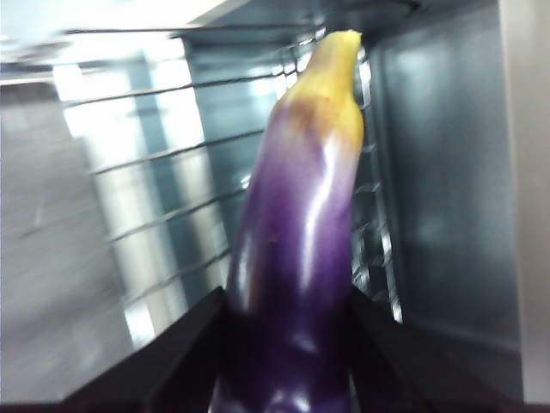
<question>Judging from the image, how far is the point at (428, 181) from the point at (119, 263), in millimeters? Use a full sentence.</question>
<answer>The distance from the point at (428, 181) to the point at (119, 263) is 198 mm.</answer>
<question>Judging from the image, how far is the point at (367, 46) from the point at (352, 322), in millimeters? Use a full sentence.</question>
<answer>The distance from the point at (367, 46) to the point at (352, 322) is 206 mm.</answer>
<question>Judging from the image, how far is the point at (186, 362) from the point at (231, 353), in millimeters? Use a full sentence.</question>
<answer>The distance from the point at (186, 362) to the point at (231, 353) is 18 mm.</answer>
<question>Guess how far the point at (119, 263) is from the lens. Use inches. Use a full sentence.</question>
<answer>From the lens, the point at (119, 263) is about 8.4 in away.</answer>
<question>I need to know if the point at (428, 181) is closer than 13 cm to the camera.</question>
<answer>nope</answer>
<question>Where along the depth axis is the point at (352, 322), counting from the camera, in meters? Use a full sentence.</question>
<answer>The estimated depth of the point at (352, 322) from the camera is 0.100 m.</answer>
